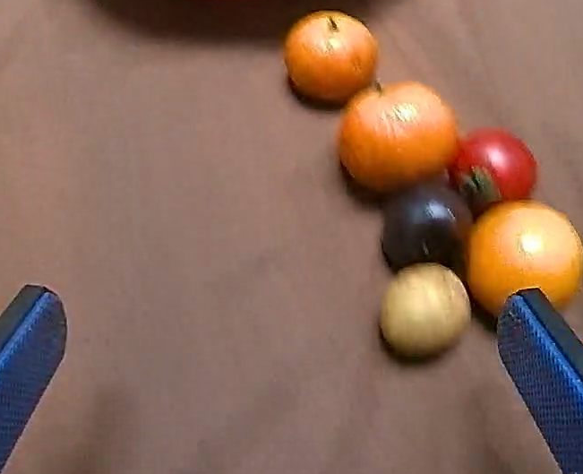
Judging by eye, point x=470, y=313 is 16.9cm from the camera.
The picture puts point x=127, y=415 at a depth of 14.9cm.
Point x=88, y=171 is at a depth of 19.5cm.
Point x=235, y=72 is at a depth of 22.8cm.
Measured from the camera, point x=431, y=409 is 15.3cm away.
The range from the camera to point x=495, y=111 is 22.0cm.
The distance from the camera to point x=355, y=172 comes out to 18.2cm.
